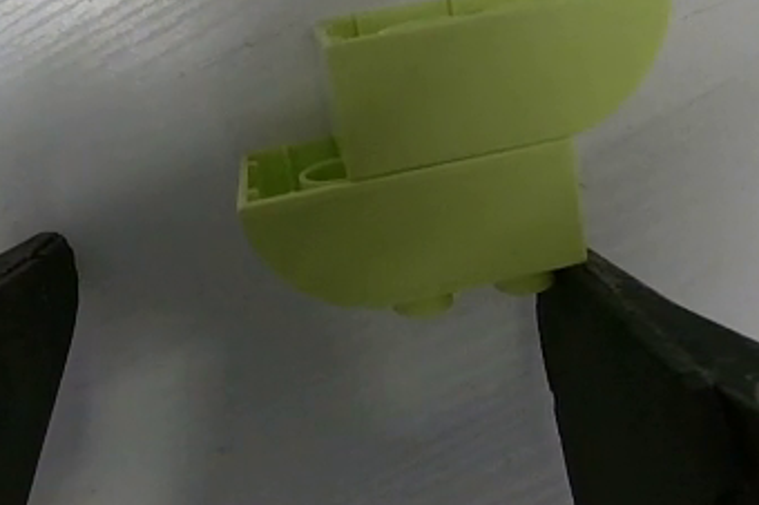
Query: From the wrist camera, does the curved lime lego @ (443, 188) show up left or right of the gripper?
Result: right
